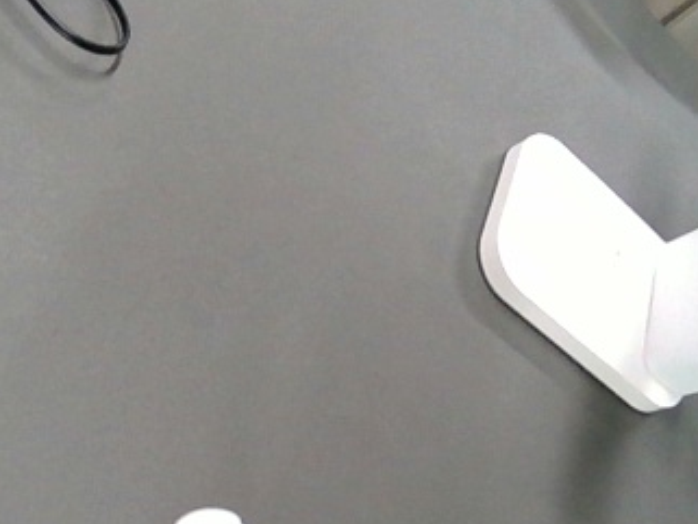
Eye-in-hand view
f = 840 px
Prompt: Depth-wise, which is further back, point 612,29 or point 64,418?
Response: point 612,29

Prompt: the depth at point 72,116? Round it.
Response: 35 cm

Prompt: How far is point 231,14 from where the picture was taken? Round it.
Response: 43 cm

Prompt: From the camera's point of view, is point 390,214 or point 668,190 farther away?
Response: point 668,190

Prompt: Give me the depth of point 329,35. Round it.
Response: 47 cm

Prompt: Measure point 72,116 to point 329,35, straight line. Round it.
Response: 17 cm

